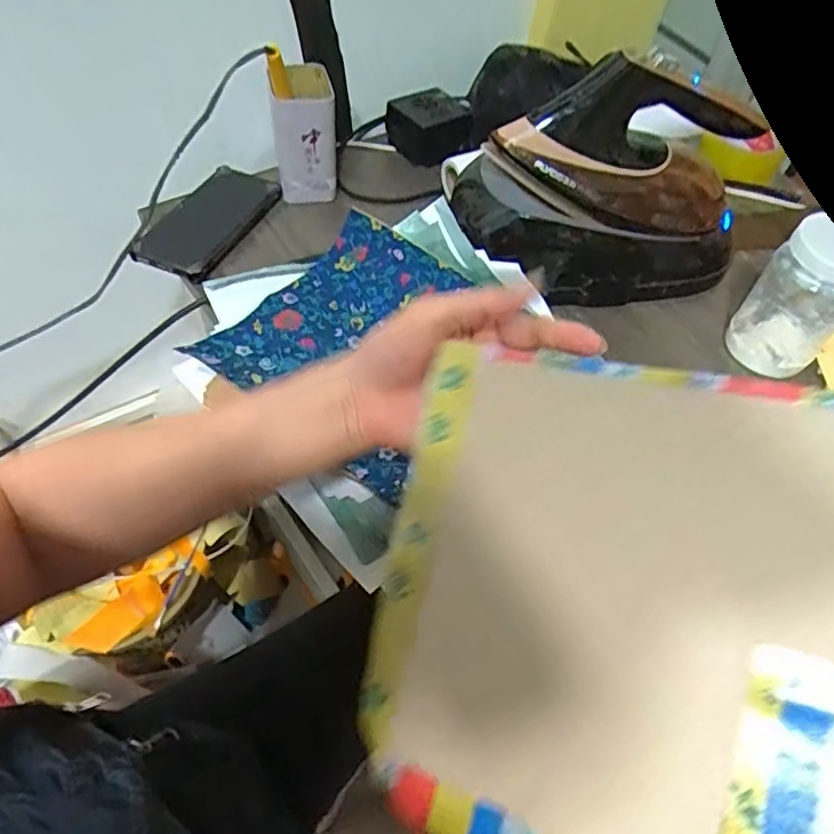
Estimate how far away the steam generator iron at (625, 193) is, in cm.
58.2
